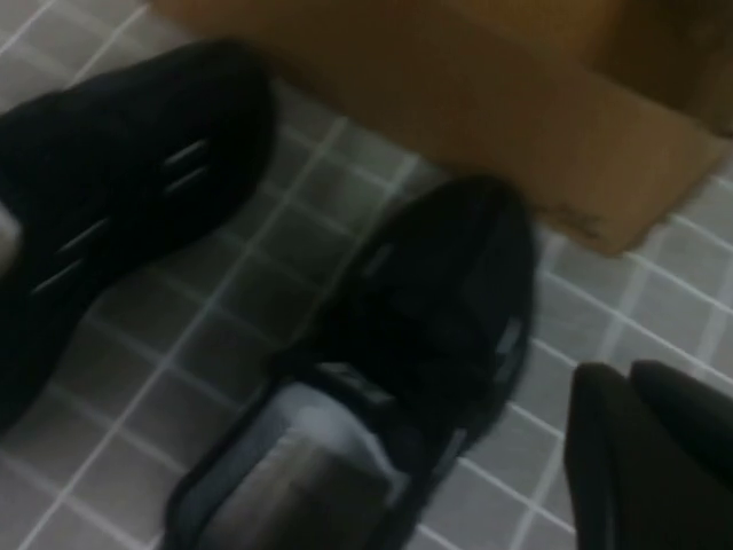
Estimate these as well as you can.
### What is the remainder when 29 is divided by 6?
The remainder is 5.

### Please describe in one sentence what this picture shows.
The picture shows a pair of dark shoes on a grey tiled floor beside a brown cardboard box, with a dark object at the lower right edge.

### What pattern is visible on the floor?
The floor bears a grid of pale lines separating grey tiles.

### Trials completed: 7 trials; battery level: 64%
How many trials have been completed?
Seven trials have been completed.

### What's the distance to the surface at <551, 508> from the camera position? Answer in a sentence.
I'd say 334 millimeters.

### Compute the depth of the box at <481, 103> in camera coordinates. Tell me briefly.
Around 343 millimeters.

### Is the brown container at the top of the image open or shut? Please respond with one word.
Open

